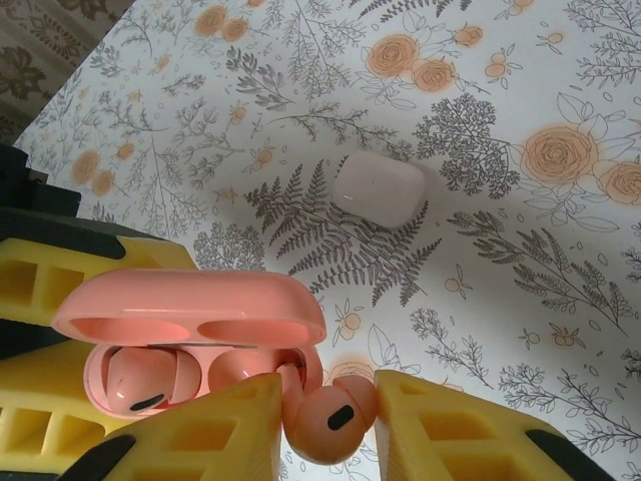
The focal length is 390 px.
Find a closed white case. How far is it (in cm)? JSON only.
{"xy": [380, 186], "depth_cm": 25.7}
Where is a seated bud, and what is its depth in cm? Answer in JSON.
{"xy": [135, 383], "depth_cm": 8.9}
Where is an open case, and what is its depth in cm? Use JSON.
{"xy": [191, 306], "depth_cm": 8.1}
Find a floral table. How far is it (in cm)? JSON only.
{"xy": [521, 261], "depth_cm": 23.0}
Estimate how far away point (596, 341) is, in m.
0.204
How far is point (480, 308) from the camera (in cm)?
23.0
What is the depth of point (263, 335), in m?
0.095
